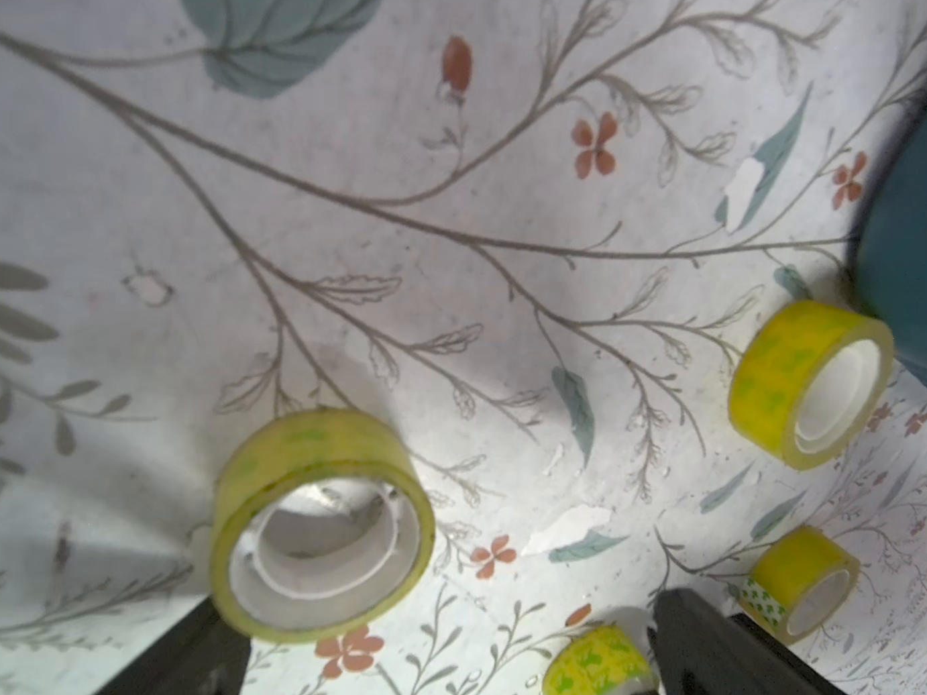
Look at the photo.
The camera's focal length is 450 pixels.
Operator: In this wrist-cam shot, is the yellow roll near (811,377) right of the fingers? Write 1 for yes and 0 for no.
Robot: 1
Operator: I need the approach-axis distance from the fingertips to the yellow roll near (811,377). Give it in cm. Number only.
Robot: 5.0
